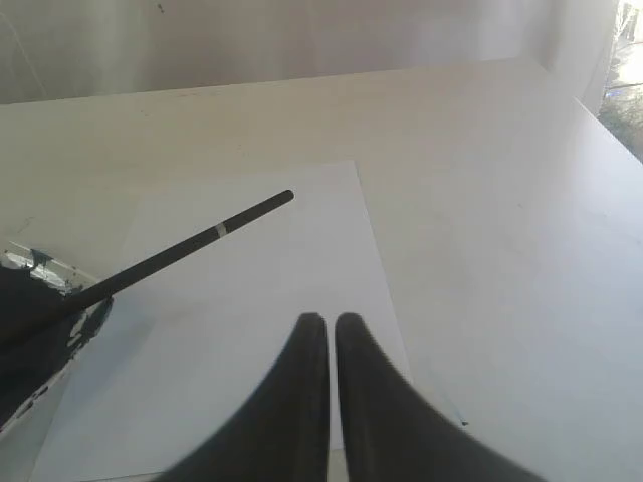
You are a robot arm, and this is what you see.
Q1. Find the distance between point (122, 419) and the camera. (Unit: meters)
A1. 0.289

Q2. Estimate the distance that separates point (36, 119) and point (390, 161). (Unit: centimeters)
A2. 48.9

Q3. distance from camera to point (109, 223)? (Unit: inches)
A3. 17.8

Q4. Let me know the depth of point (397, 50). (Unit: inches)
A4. 29.9

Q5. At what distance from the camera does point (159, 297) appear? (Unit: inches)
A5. 14.4

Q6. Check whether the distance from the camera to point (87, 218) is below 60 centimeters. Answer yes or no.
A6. yes

